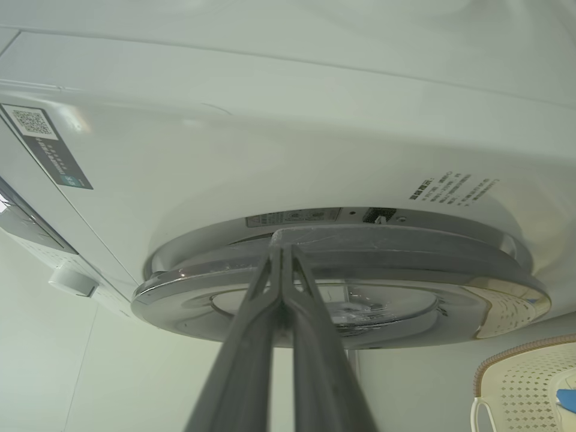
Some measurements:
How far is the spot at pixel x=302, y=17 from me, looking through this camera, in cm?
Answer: 14 centimeters from the camera.
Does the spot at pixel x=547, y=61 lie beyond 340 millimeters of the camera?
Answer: No.
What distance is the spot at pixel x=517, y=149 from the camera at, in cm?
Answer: 14 centimeters, roughly.
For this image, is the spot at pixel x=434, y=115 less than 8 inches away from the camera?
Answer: Yes.
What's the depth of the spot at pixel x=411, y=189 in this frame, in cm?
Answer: 16 centimeters or so.
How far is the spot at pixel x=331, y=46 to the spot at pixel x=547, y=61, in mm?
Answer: Somewhere around 136 millimeters.
